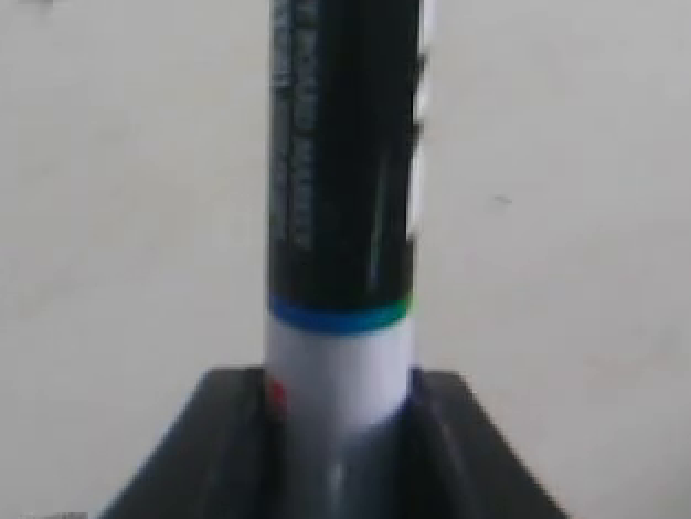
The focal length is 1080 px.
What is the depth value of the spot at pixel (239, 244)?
about 22.5 centimeters

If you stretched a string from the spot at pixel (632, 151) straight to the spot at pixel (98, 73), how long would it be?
about 12.1 centimeters

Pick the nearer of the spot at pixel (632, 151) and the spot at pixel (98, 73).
the spot at pixel (98, 73)

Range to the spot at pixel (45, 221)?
about 21.4 centimeters

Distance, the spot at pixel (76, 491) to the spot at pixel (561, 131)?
about 12.8 centimeters

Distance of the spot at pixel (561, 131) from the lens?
about 24.4 centimeters

